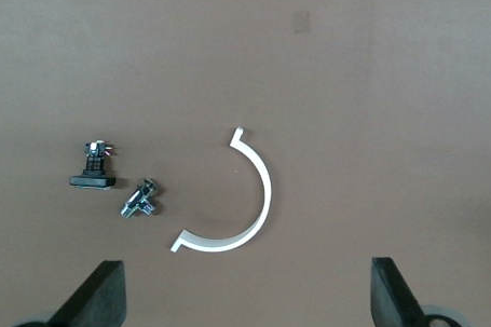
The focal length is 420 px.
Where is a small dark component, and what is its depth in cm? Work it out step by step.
Position in the image: (94, 178)
Opposite edges: (91, 188), (95, 142)
Size in pixels = √((95 − 91)² + (188 − 142)²) = 46 px
Actual size ≈ 6.3 cm
Distance from the camera = focal length × actual size ÷ size in pixels = 420 × 6.3 ÷ 46 = 57.5 cm
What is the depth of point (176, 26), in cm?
56.7
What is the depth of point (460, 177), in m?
0.58
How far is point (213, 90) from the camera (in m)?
0.57
